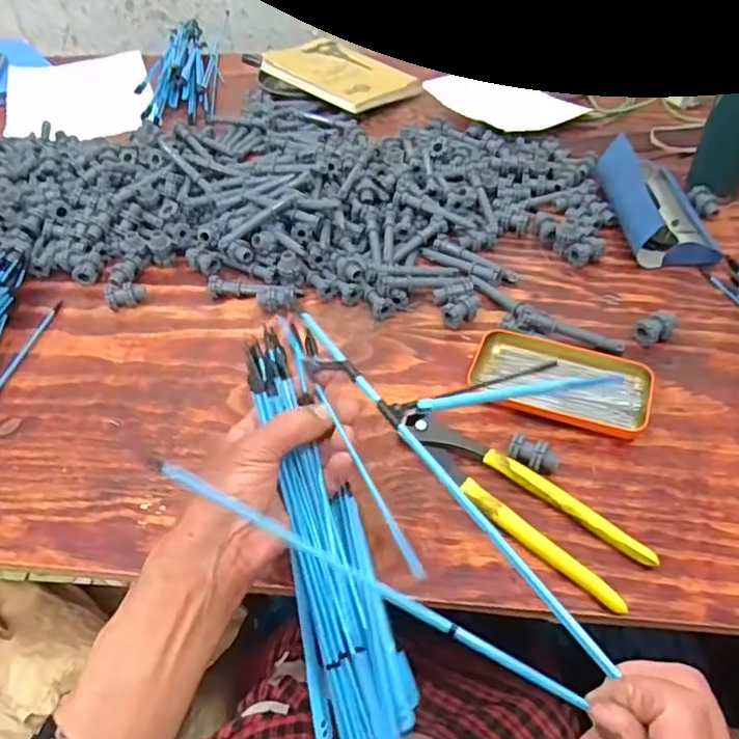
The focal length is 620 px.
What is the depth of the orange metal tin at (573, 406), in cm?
52.9
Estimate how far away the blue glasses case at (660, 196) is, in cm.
66.3
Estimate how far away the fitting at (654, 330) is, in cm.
56.1
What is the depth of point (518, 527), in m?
0.449
